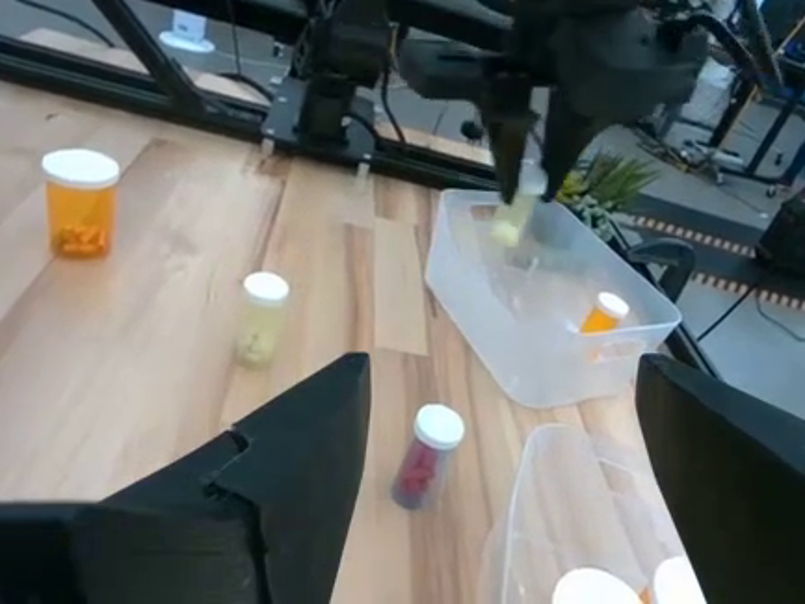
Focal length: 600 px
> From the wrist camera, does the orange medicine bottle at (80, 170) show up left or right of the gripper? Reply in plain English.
In the photo, the orange medicine bottle at (80, 170) is found to the left of the gripper.
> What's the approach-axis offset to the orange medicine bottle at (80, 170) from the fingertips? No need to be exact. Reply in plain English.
The fingertips would come level with the orange medicine bottle at (80, 170) after a forward move of 298 mm.
